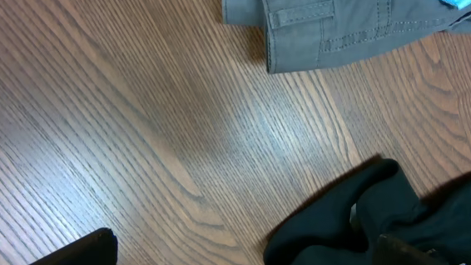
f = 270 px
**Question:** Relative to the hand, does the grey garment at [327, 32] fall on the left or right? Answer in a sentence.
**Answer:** The lateral correction needed for the grey garment at [327, 32] is to the right.

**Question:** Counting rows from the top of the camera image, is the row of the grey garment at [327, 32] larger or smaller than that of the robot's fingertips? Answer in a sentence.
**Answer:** The row number is smaller for the grey garment at [327, 32].

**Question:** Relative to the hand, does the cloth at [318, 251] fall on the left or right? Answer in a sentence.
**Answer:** The lateral correction needed for the cloth at [318, 251] is to the right.

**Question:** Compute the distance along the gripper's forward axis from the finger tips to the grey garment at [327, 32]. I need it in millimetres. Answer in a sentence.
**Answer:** In the gripper's forward direction, the gap from the tips to the grey garment at [327, 32] measures 136 millimetres.

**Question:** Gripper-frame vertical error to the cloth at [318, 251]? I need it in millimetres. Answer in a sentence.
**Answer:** In gripper coordinates, the vertical correction needed to align with the cloth at [318, 251] is 148 millimetres down.

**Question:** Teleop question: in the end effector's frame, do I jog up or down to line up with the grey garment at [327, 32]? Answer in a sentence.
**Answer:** For pointing at the grey garment at [327, 32], the required vertical shift in the end effector's frame is up.

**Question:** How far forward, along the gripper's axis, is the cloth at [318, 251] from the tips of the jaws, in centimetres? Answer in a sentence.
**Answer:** In the gripper's forward direction, the gap from the tips to the cloth at [318, 251] measures 13.5 centimetres.

